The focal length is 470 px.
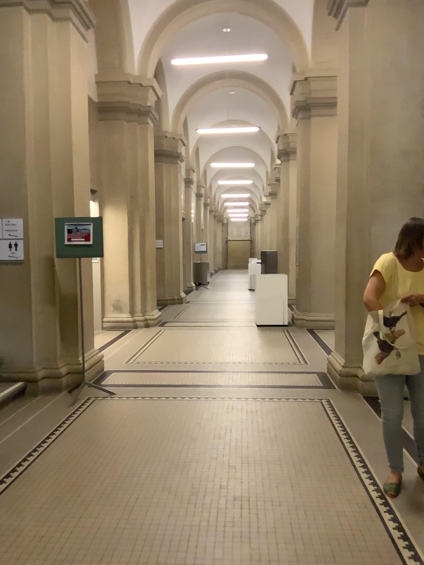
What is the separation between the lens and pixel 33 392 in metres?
4.73

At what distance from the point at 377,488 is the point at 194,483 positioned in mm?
1125

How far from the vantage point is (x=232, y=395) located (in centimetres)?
463

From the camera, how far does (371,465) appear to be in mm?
3164

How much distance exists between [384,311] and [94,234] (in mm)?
2979

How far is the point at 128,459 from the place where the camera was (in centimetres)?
329

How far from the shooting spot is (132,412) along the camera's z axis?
420 centimetres

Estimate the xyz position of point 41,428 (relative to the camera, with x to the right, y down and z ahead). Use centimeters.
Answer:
(-142, 123, 389)

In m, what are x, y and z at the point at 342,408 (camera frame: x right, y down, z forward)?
(1.17, 1.15, 4.23)

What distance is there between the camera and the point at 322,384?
16.1ft

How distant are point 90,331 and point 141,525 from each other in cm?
269

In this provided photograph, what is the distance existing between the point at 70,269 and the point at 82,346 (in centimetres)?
79

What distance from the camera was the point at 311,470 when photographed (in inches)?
122

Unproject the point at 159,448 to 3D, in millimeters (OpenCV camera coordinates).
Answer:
(-399, 1239, 3469)

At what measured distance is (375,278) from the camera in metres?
2.77

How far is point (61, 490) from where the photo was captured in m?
2.86

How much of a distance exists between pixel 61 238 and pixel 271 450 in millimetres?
2854

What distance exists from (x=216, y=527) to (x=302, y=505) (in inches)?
21.0
